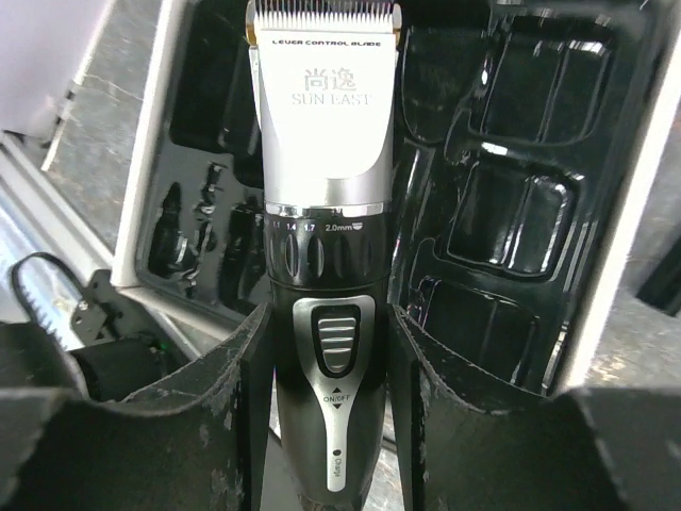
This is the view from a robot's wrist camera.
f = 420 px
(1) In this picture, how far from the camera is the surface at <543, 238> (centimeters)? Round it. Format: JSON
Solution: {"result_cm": 19}
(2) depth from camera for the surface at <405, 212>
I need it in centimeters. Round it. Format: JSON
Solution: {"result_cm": 21}
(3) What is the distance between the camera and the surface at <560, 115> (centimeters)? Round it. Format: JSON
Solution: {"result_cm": 18}
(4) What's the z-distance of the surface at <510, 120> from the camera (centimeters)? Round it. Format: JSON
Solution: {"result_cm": 19}
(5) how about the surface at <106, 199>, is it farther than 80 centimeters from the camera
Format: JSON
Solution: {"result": false}
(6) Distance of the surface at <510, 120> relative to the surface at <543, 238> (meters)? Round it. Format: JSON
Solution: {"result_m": 0.06}
